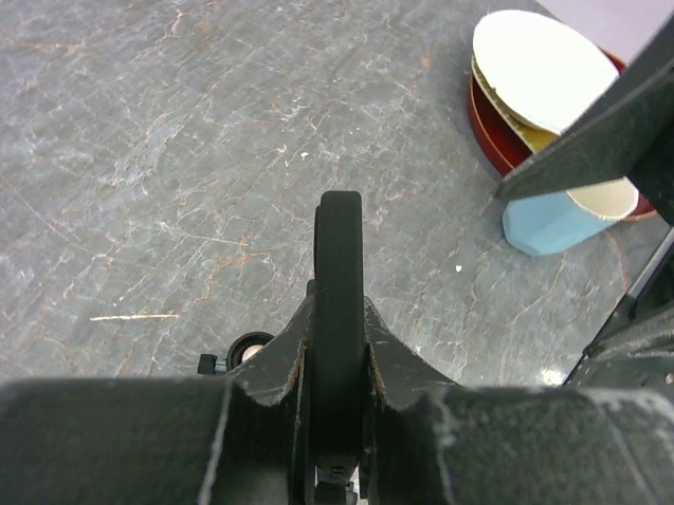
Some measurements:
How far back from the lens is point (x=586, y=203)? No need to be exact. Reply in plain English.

The z-distance from the camera to point (x=586, y=203) is 40 centimetres.

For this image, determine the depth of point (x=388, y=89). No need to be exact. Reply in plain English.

The distance from the camera to point (x=388, y=89) is 51 centimetres.

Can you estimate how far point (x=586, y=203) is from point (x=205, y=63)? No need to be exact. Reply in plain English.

As the crow flies, point (x=205, y=63) to point (x=586, y=203) is 43 centimetres.

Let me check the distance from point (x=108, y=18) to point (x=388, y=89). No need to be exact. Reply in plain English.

A straight line from point (x=108, y=18) to point (x=388, y=89) would be 33 centimetres long.

